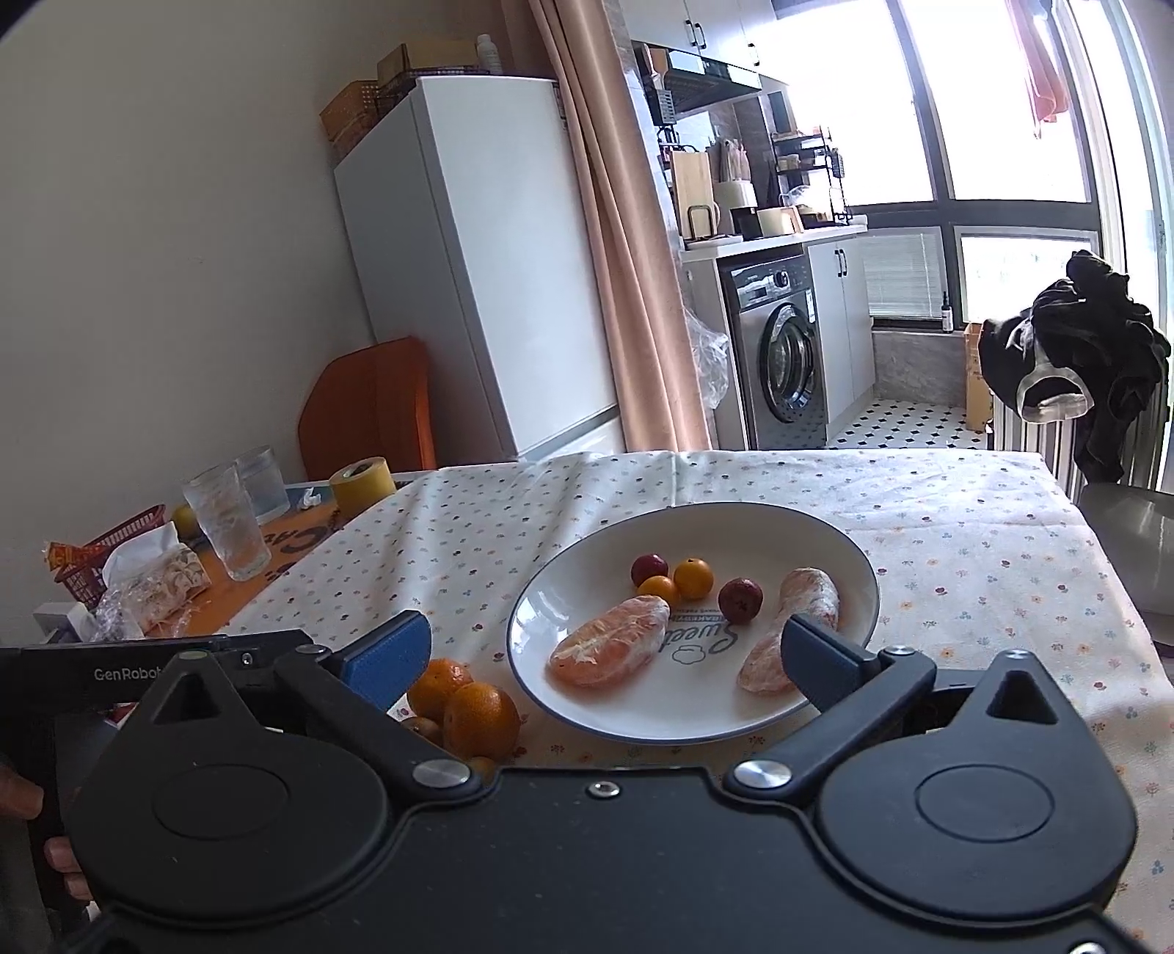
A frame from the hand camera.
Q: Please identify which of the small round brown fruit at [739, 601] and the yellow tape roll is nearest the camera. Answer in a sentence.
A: The small round brown fruit sits closer.
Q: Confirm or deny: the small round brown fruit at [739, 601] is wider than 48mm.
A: no
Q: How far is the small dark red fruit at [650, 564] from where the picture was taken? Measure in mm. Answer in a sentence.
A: It's about 355mm away.
